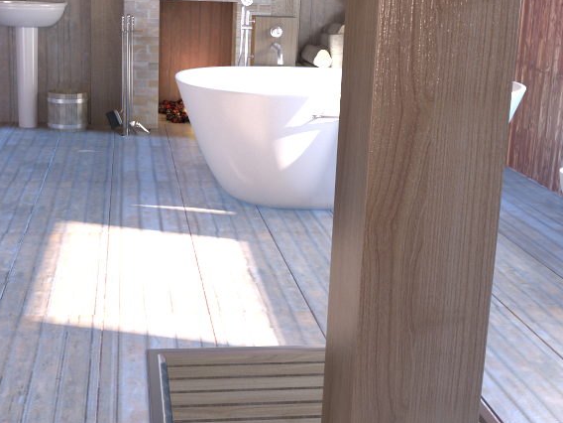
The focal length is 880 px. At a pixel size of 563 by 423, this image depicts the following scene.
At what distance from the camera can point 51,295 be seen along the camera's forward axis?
11.1 feet

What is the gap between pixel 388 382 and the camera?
5.62 feet

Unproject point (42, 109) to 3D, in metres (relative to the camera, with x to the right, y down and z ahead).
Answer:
(-1.88, -0.79, 6.79)

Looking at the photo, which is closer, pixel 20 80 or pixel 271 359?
pixel 271 359

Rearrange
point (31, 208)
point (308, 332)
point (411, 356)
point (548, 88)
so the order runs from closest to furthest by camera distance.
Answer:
point (411, 356)
point (308, 332)
point (31, 208)
point (548, 88)

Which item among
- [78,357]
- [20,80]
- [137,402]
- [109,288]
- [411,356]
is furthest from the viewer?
[20,80]

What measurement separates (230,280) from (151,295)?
1.19ft

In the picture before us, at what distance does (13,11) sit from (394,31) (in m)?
5.18

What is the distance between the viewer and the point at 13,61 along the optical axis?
21.8ft

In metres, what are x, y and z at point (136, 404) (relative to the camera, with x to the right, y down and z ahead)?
(-0.43, 0.57, 2.61)

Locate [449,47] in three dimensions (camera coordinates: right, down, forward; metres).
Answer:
(0.30, -0.29, 1.55)

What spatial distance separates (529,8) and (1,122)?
397cm

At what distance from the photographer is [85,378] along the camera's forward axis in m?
2.75

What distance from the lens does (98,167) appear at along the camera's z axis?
544cm

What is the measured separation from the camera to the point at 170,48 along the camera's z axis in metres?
7.98

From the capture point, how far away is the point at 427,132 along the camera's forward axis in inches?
62.4

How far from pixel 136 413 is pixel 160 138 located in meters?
4.02

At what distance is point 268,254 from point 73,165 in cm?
199

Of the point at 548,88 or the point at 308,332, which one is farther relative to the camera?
the point at 548,88

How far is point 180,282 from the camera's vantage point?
3592 mm

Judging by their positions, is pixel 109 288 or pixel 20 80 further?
pixel 20 80

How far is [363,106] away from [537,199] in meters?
3.81

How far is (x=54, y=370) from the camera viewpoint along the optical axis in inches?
110
